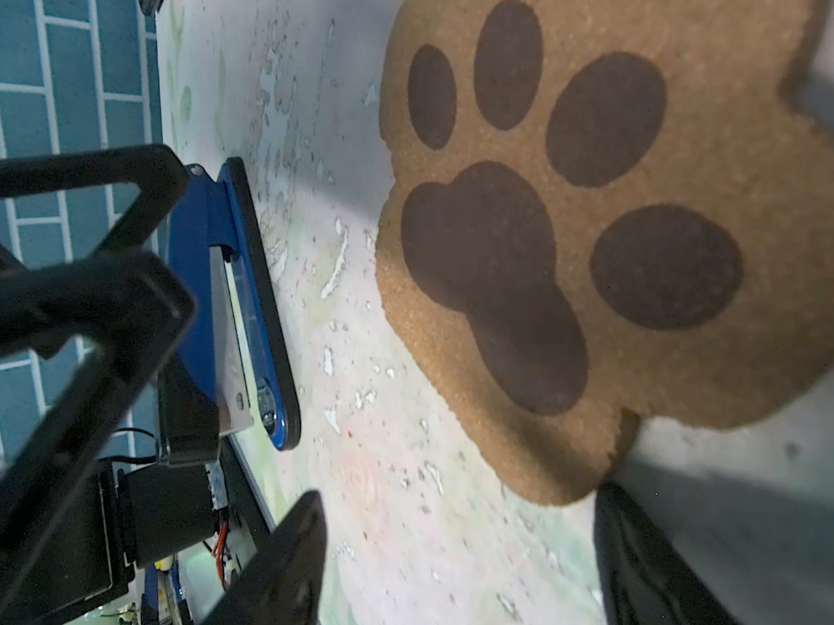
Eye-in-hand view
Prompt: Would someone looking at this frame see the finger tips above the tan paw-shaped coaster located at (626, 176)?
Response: no

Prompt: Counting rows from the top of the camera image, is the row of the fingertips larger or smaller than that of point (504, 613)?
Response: smaller

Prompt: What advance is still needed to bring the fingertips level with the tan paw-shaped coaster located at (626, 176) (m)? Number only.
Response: 0.016

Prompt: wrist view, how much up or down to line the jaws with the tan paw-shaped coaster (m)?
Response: up: 0.062

